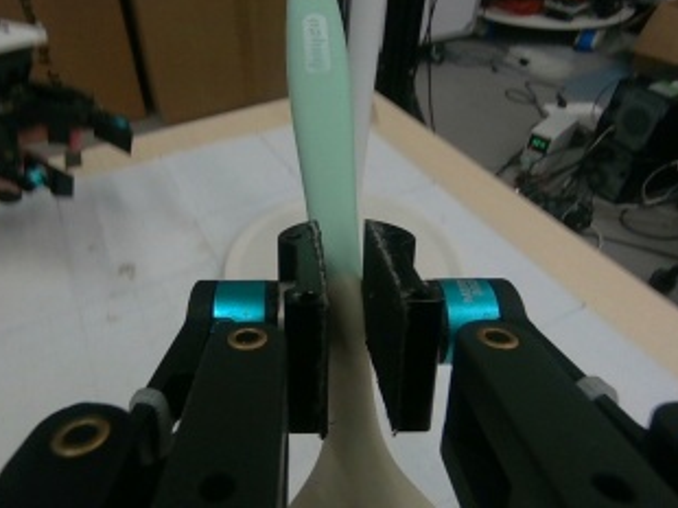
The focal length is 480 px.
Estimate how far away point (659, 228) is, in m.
1.444
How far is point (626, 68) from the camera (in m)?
2.290
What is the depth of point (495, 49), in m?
2.492
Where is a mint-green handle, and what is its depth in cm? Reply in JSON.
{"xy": [318, 51], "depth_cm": 12.5}
